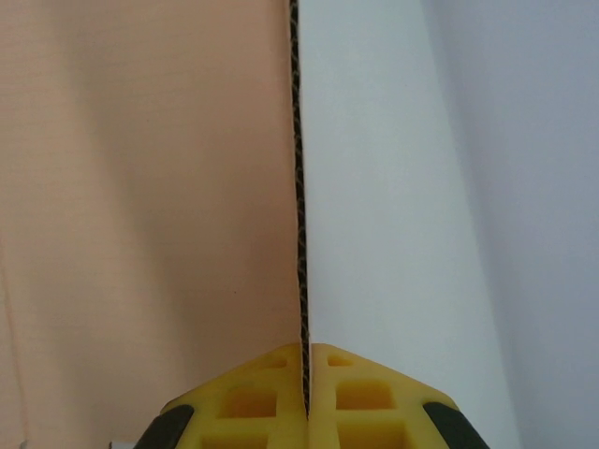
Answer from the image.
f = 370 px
(1) Work out which of the surface at 516,225 and the surface at 329,325 is closer to the camera.
Solution: The surface at 329,325.
(2) Work out which of the surface at 191,427 and the surface at 489,59 is closer to the camera.
Solution: The surface at 191,427.
(3) How far does the camera sit from the surface at 564,243? Use m.
Solution: 0.392 metres.
(4) Checking: how far is the surface at 561,274 from my camera right now? Use m.
Solution: 0.393 metres.
(5) What depth would a depth sensor at the camera report for the surface at 565,247? Use m.
Solution: 0.391 metres.
(6) Kindly provide the distance between the surface at 191,427 and the surface at 564,243. Use m.
Solution: 0.450 metres.
(7) How far is the surface at 516,225 located from the surface at 489,59? Use m.
Solution: 0.183 metres.
(8) In three-dimensional space, how far apart are the surface at 565,247 and the surface at 329,325? Use m.
Solution: 0.304 metres.
